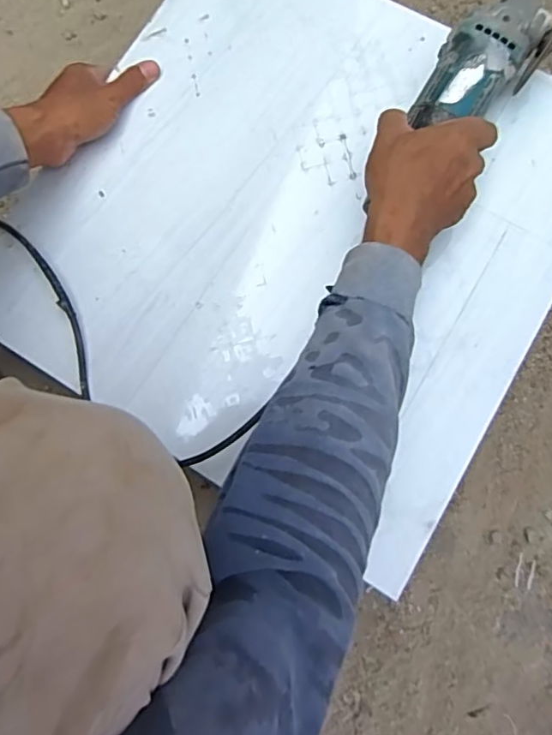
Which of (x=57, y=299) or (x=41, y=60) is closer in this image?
(x=57, y=299)

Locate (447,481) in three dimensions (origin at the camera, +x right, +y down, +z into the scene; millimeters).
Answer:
(151, 96, 496)

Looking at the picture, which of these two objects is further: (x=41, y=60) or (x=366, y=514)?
(x=41, y=60)

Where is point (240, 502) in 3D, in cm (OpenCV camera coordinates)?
(-1.8, 7.2, 32.7)

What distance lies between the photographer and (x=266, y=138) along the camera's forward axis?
1.759ft

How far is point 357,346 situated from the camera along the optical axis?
35.5 cm

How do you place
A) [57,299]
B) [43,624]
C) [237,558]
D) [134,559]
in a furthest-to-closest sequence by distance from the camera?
[57,299] → [237,558] → [134,559] → [43,624]

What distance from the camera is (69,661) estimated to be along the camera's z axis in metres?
0.19

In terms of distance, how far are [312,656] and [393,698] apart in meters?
0.36

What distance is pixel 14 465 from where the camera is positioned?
194 mm

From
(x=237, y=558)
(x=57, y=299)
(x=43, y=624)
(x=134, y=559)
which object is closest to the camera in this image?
(x=43, y=624)

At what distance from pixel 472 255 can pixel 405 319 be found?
0.18m

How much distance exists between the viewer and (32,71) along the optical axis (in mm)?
648

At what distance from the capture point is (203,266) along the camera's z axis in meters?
0.54

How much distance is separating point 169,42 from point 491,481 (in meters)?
0.57

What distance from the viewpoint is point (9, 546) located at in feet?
0.60

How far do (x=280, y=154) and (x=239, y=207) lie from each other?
0.222ft

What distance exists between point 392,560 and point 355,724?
0.20m

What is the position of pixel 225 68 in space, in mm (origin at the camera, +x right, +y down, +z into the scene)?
(-53, -313, 553)

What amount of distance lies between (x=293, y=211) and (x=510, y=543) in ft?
1.31

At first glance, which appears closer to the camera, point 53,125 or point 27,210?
point 53,125

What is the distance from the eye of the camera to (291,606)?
29.2 centimetres

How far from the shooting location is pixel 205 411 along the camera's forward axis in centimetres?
52.0
